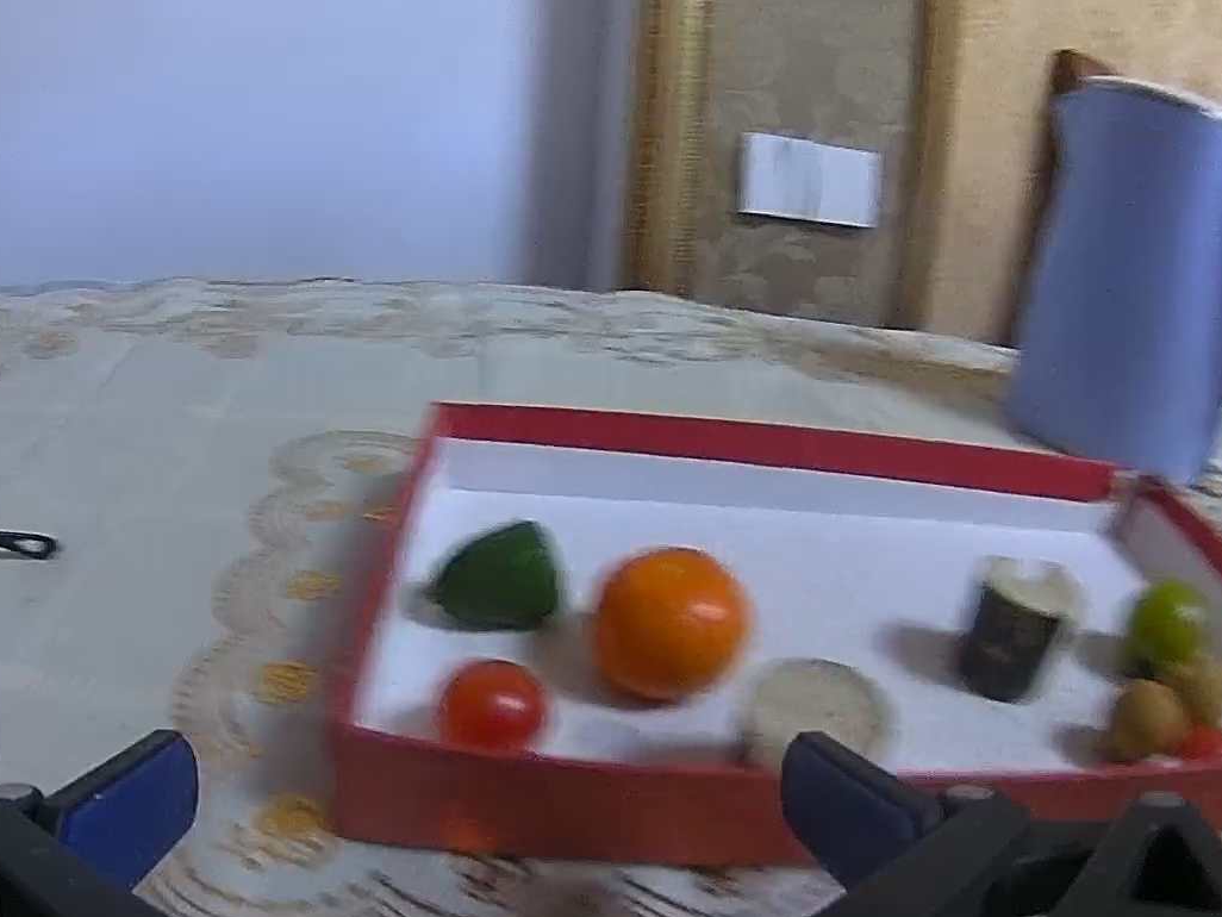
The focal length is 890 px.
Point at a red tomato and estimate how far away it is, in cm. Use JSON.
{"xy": [492, 707], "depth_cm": 19.6}
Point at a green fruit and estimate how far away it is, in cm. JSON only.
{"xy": [499, 584], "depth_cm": 25.0}
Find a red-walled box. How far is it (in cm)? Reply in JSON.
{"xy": [856, 541], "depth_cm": 31.9}
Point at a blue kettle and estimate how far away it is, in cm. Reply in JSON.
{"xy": [1141, 299], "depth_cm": 38.8}
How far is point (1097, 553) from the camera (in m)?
0.319
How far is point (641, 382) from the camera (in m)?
0.478
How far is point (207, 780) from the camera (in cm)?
19.7
